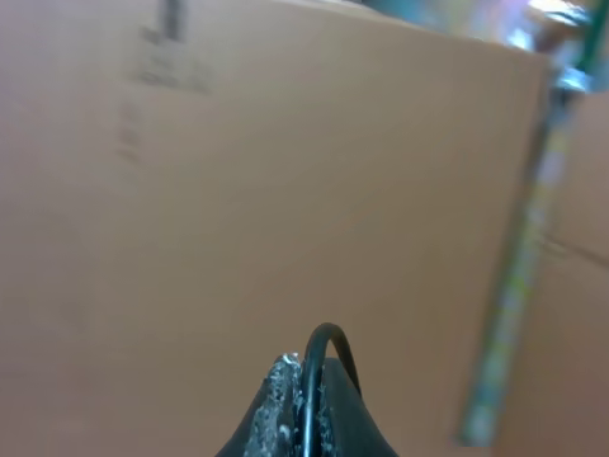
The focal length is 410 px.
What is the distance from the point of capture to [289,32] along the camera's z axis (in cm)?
54.9

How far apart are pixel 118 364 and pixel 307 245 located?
32.9cm

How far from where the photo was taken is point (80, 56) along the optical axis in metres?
0.51

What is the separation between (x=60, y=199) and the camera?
0.54 metres

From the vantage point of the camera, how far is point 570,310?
68.4 cm

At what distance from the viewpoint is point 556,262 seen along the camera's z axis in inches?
28.14

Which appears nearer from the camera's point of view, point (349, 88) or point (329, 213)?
point (349, 88)

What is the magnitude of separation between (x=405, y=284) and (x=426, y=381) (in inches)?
7.93

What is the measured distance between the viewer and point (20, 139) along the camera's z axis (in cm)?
51.7

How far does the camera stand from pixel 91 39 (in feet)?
1.67

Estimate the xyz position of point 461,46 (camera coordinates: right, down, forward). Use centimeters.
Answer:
(23.4, -27.2, 60.3)

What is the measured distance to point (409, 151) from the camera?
0.63m

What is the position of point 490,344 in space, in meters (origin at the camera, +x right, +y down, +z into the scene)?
(0.348, 0.217, 0.758)

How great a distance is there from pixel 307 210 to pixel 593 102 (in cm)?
50.1

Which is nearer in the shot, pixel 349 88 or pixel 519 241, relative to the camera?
pixel 349 88

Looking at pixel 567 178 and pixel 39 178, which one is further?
pixel 567 178

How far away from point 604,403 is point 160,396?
0.69 metres

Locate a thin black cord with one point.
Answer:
[321, 328]

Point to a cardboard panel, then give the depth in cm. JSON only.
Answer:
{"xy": [169, 191], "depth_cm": 57.0}
